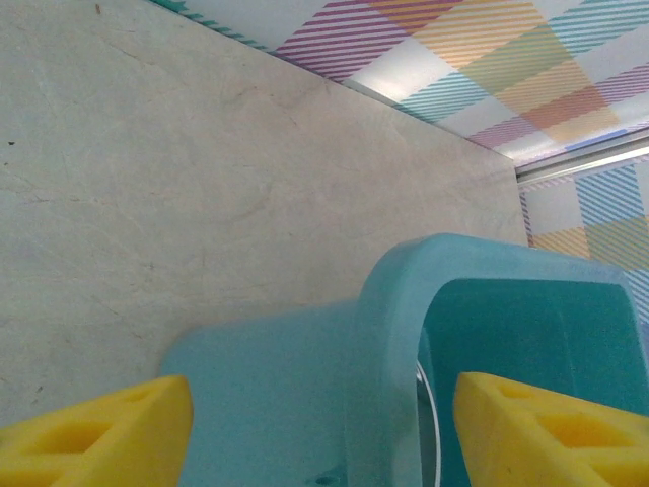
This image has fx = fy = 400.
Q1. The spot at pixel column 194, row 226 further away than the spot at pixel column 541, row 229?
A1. no

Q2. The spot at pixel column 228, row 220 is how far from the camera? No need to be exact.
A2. 282 millimeters

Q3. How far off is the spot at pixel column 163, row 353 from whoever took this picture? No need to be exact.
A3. 234 millimeters

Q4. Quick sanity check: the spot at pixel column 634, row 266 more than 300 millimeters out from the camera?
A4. yes

